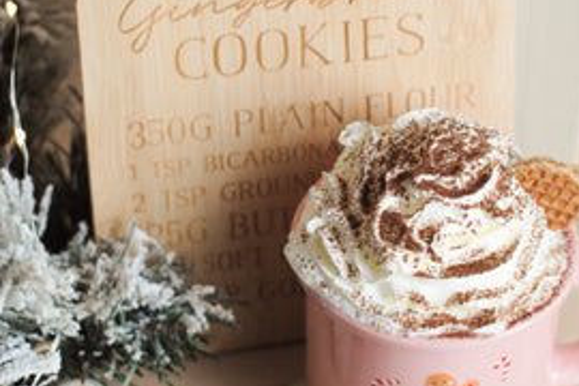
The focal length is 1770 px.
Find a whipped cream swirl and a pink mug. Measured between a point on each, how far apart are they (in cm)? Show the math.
Whipped cream swirl: pixel (427, 230), depth ~ 56.8 cm
Pink mug: pixel (459, 384), depth ~ 57.9 cm
Offset across the image ~ 5.3 cm
Depth offset = 57.9 - 56.8 = 1.1 cm
Total distance = sqrt(offset across the image**2 + depth offset**2) = sqrt(5.3**2 + 1.1**2) = 5.4 cm
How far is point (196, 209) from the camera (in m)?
0.655
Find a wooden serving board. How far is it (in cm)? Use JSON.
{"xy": [279, 39], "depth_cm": 63.3}
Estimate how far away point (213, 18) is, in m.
0.622
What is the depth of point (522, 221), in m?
0.580
